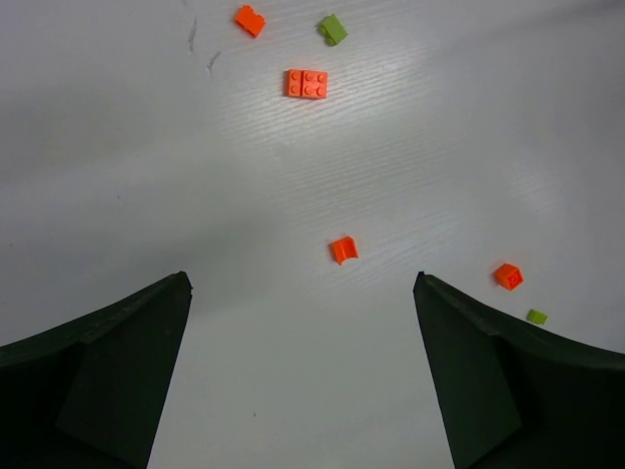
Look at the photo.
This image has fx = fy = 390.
what's the gap in depth from the spot at pixel x=116, y=42 to the spot at pixel x=297, y=183
Round it. Tell me briefly.
It's 5 centimetres deeper.

is the camera less than 5 centimetres away from the spot at pixel x=483, y=365
No

From this vantage point, how far off is the spot at pixel x=215, y=83? Round it. Tell me briefly.
Approximately 24 centimetres.

Camera-to-spot at pixel x=100, y=432 range? Round it. Tell me briefly.
Around 9 centimetres.

depth of the spot at pixel x=371, y=68
Round it. Tell me briefly.
Approximately 27 centimetres.

What's the range from the camera to the spot at pixel x=537, y=283? Round it. Tell me briefly.
About 36 centimetres from the camera.

